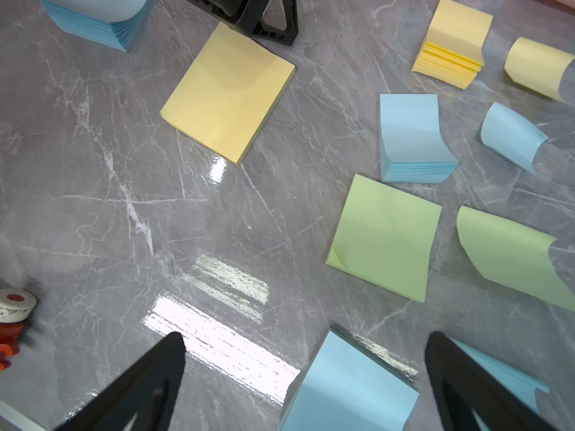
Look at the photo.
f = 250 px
Q1. If a gripper meant to grasp the rightmost of the green page at x=381, y=247 or the curled yellow page at x=535, y=65 in the image slipped onto the other one, which did it end up grasping?
A) the curled yellow page
B) the green page
A1. B

Q2. If the picture were rotated 270 degrees clockwise, would the curled yellow page at x=535, y=65 appear above or below the long yellow page at x=220, y=104?
A) above
B) below
A2. A

Q3. Where would you grab the green page at x=381, y=247, its right or left side, to pull it out toward the nearest side edge of the image?
A) right
B) left
A3. A

Q4. Would pushing the long yellow page at x=220, y=104 toward the blue page at x=512, y=137 send it rightward in this image?
A) yes
B) no
A4. A

Q5. If you stood opposite the camera facing the lens, which side is the blue page at x=512, y=137 on, right or left?
A) left
B) right
A5. A

